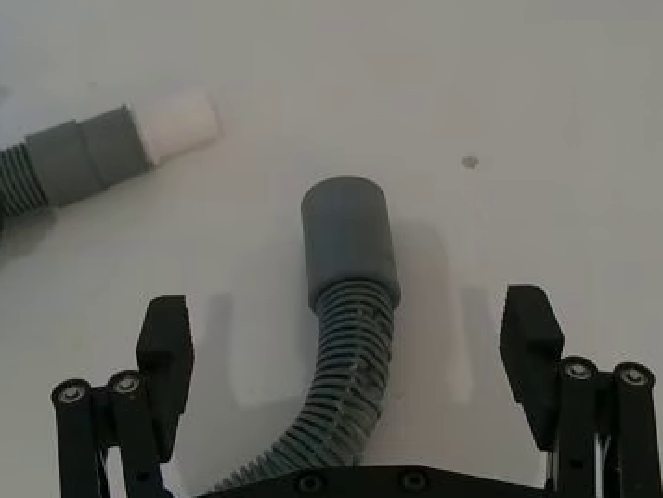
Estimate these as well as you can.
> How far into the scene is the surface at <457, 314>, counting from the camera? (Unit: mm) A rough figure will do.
about 217 millimeters
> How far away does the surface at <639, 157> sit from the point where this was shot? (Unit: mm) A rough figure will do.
about 244 millimeters
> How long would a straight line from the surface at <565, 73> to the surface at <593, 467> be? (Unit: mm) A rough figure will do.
about 174 millimeters
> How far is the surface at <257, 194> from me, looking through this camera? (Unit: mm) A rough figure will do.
about 247 millimeters
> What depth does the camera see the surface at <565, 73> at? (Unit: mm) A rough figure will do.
about 268 millimeters
